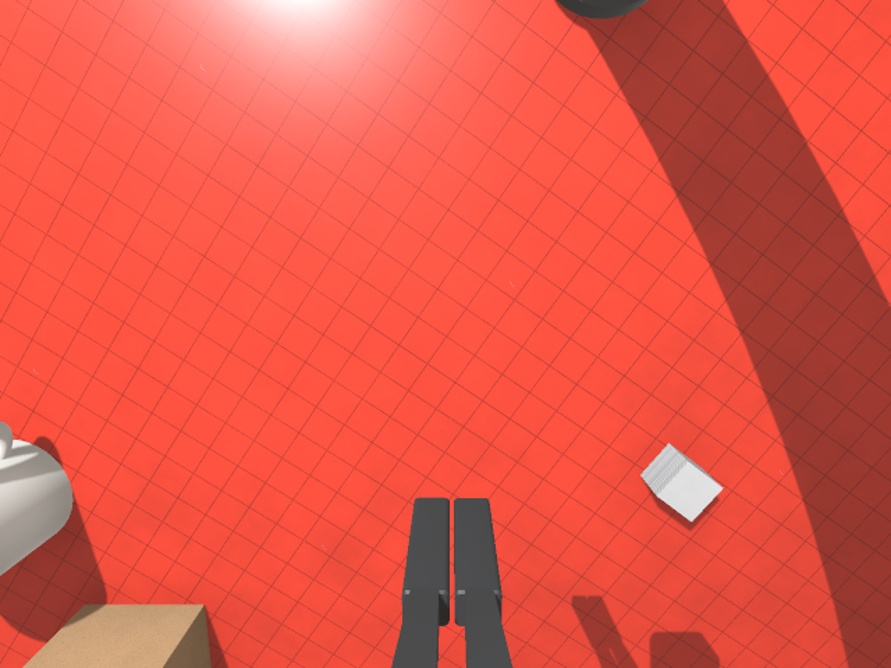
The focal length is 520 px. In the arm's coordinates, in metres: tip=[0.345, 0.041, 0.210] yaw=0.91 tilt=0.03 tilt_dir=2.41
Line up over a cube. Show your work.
Cube: pixel (681, 482)
Spot straight below the gripper: (450, 332)
Gap right in the image ≈ 0.159 m
Gap up in the image ≈ -0.098 m
Image right, in the arm's axes = (cos(yaw), sin(yaw)) = (cos(0.91), sin(0.91)) = (0.614, 0.790)
Image up, in the arm's axes = (-sin(yaw), cos(yaw)) = (-0.790, 0.614)
Move = gap right · image right + gap up · image up = 0.159 · (0.614, 0.790) + (-0.098) · (-0.790, 0.614) = (0.175, 0.065) m
Goal = tip + move = (0.345, 0.041) + (0.175, 0.065) = (0.520, 0.106) m
Length of the move = √(0.175² + 0.065²) = 0.187 m
Lined up already (within 0.02 m)? 0.187 ≥ 0.02, so no
